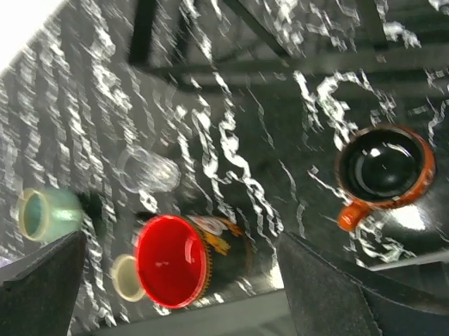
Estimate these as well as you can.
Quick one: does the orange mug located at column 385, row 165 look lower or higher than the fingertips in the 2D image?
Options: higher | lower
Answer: higher
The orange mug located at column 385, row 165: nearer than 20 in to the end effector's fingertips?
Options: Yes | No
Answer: Yes
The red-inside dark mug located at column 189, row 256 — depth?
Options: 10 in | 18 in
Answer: 18 in
